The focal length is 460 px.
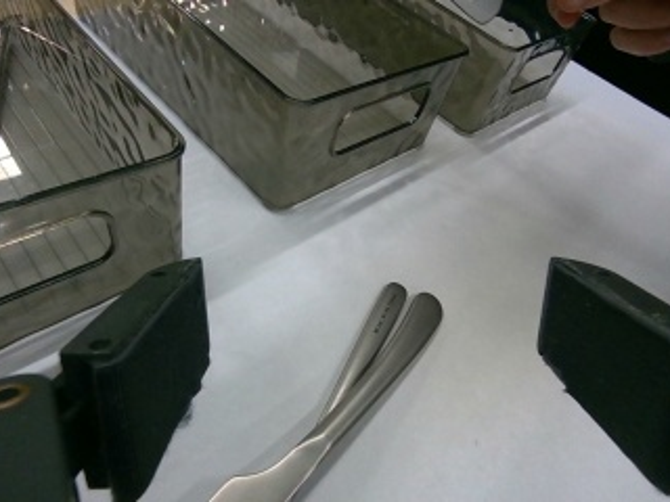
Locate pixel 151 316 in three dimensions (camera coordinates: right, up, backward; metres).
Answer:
(-0.030, -0.011, -0.074)

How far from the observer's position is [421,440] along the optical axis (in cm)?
20.2

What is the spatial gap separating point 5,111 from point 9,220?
0.171 meters

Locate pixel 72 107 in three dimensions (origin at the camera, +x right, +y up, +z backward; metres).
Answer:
(-0.158, 0.086, -0.273)

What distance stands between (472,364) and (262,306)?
0.111m

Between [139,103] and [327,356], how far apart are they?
141 mm

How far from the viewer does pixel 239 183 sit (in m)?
0.279

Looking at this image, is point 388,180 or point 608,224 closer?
point 388,180

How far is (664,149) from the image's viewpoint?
1.436 ft

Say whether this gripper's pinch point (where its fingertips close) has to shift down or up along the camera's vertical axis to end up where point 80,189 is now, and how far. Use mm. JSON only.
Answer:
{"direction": "up", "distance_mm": 29}

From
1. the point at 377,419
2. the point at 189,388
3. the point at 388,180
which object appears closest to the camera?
the point at 189,388

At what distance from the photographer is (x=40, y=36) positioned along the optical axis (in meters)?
0.266

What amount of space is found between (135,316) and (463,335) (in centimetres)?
20.1

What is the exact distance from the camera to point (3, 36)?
0.310 metres

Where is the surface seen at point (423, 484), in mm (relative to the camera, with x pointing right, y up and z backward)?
(38, -99, -191)

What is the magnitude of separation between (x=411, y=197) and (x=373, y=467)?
0.175 metres

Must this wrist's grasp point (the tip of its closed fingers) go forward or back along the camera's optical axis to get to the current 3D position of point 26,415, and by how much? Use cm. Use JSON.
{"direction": "back", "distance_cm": 5.6}

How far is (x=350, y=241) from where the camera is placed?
0.882 ft

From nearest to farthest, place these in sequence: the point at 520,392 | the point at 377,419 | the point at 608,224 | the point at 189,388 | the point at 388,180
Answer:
the point at 189,388, the point at 377,419, the point at 520,392, the point at 388,180, the point at 608,224

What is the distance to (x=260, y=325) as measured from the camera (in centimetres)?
22.1

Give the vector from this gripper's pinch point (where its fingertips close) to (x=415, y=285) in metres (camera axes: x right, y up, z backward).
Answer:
(0.035, -0.012, -0.145)

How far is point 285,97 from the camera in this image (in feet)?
0.698

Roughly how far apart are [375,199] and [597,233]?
0.554 feet

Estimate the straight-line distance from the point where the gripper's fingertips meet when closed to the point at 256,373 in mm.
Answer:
113

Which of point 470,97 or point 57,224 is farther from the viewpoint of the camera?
point 470,97

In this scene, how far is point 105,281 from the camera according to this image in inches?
7.73

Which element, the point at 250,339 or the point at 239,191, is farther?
the point at 239,191
